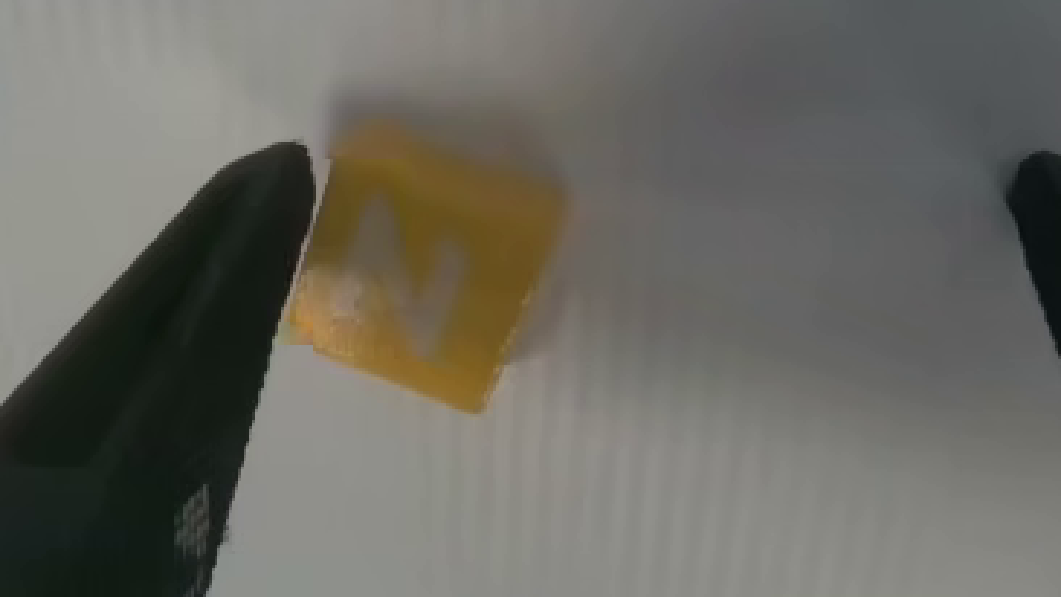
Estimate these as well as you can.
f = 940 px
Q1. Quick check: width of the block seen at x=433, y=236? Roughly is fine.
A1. about 0.03 m

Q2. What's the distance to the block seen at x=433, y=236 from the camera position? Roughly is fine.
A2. about 0.12 m

